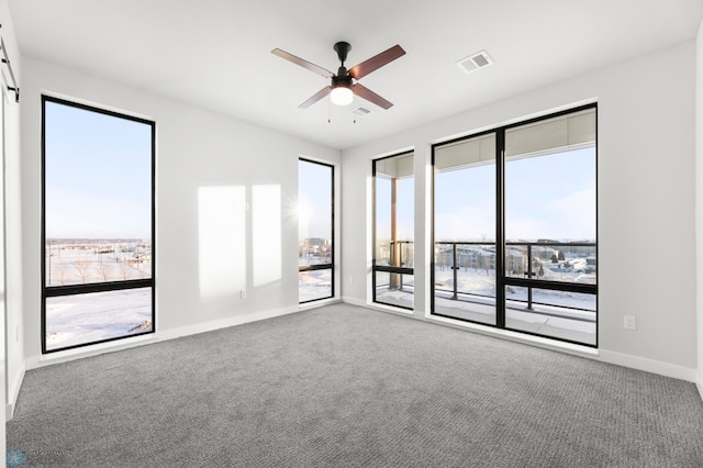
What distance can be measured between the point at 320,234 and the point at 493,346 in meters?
3.15

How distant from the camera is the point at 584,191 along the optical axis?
363cm

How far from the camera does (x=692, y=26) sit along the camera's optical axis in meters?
2.43

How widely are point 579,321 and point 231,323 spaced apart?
4.45m

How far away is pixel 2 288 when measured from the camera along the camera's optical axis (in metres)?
1.78

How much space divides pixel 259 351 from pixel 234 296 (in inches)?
47.6

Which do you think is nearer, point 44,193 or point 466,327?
point 44,193

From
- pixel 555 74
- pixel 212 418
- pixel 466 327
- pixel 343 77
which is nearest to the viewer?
pixel 212 418

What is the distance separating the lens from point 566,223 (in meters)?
3.74

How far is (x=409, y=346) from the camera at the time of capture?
344cm

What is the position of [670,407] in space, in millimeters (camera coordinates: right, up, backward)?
(2178, -1181, -2188)

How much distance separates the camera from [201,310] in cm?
394

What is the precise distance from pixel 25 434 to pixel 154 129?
2995 mm

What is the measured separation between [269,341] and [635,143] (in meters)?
4.06

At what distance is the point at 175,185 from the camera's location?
3729mm

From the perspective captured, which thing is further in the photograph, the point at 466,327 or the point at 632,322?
the point at 466,327

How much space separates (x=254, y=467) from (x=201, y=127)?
367 centimetres

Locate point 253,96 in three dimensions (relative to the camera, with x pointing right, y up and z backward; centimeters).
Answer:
(-111, 156, -362)

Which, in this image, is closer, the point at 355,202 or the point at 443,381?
the point at 443,381

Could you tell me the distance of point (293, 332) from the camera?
3.91 meters

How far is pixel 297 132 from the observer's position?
15.9 ft

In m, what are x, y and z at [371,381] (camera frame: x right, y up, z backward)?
(0.16, -1.20, -2.60)

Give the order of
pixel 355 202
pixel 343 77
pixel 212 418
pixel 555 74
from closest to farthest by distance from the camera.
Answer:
pixel 212 418
pixel 343 77
pixel 555 74
pixel 355 202
